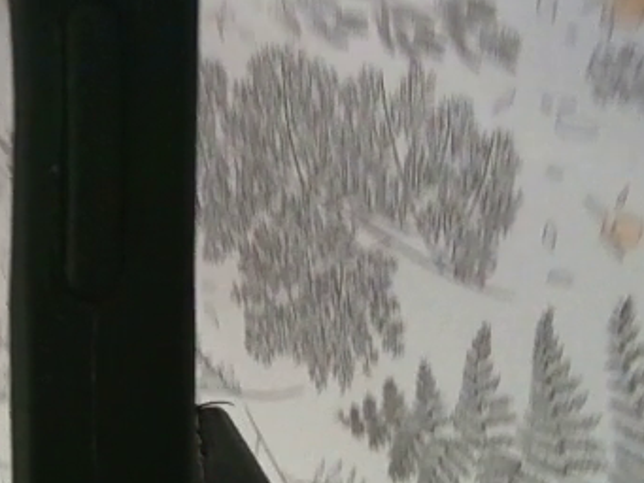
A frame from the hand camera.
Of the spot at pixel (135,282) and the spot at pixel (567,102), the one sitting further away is the spot at pixel (567,102).
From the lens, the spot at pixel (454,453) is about 25.7 cm away.
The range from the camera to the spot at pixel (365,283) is 26.9 cm.
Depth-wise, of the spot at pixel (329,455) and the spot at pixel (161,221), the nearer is the spot at pixel (161,221).
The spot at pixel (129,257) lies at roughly 7.0 cm from the camera.
